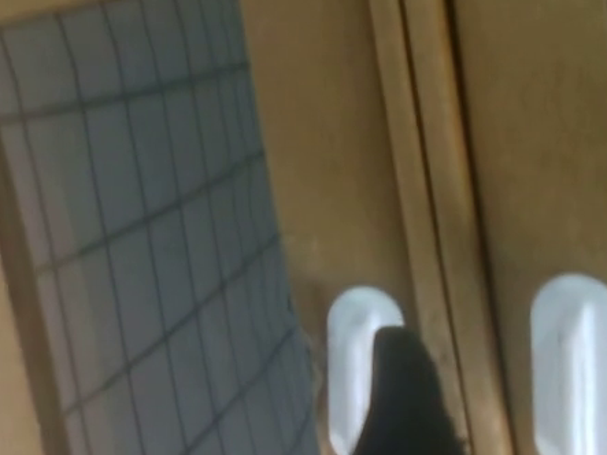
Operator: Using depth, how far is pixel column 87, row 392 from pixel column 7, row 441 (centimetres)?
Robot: 2.6 centimeters
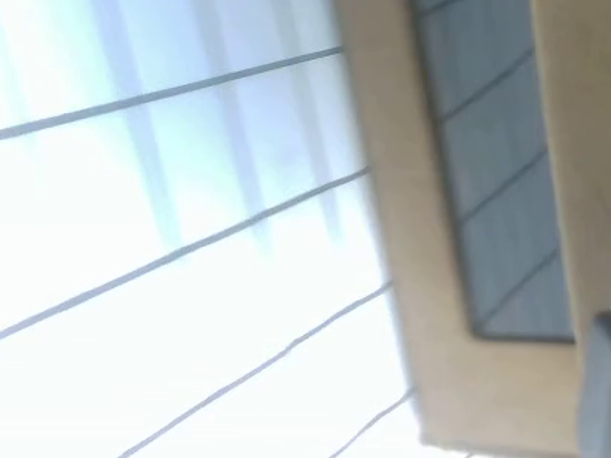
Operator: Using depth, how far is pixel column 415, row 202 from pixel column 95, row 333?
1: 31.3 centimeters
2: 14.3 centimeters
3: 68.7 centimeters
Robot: 2: 14.3 centimeters
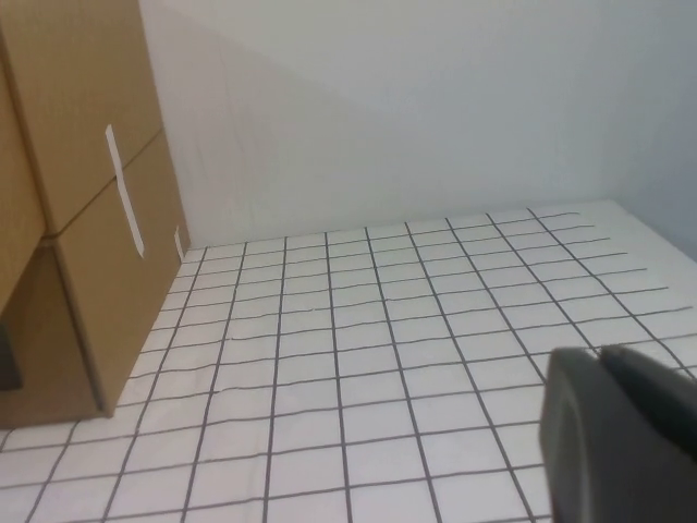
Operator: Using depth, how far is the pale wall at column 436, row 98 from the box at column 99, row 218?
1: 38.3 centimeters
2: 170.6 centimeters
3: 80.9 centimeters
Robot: 1: 38.3 centimeters
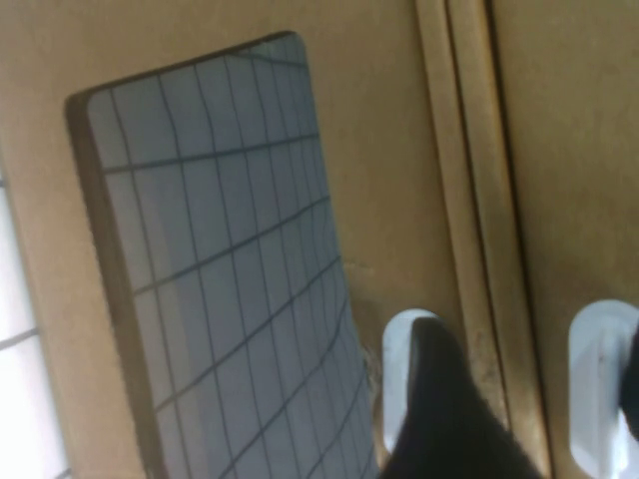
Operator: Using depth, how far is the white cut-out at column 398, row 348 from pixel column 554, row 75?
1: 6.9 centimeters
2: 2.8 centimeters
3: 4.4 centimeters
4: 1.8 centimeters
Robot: 1: 6.9 centimeters
